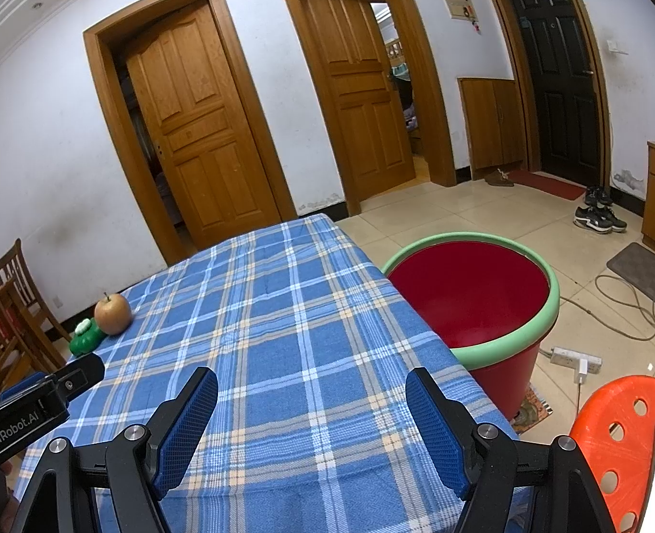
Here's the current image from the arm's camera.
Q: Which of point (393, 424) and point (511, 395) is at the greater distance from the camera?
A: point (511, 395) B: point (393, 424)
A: A
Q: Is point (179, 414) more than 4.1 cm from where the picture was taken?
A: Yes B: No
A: A
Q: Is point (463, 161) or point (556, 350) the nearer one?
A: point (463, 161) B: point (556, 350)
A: B
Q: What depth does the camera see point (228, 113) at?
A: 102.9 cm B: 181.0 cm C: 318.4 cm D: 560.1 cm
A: B
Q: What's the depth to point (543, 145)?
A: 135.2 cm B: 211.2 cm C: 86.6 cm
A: B
